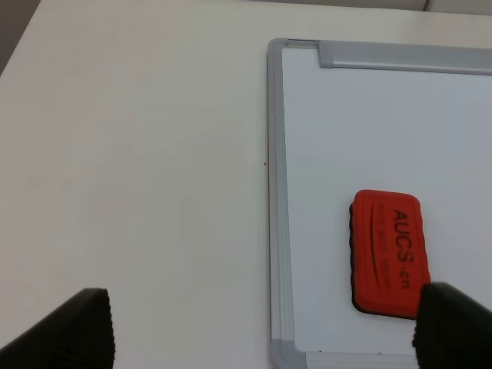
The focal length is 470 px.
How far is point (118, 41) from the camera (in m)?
0.568
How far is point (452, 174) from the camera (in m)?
0.463
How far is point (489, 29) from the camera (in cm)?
62.4
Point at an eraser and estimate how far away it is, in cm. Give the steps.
Position in the image: (386, 249)
Opposite edges: (351, 255), (426, 253)
Size in pixels = √((426 - 351)² + (255 - 253)²) = 75 px
Real size ≈ 6.1 cm
Distance = focal length · real size / size in pixels = 470 · 6.1 / 75 = 38.2 cm
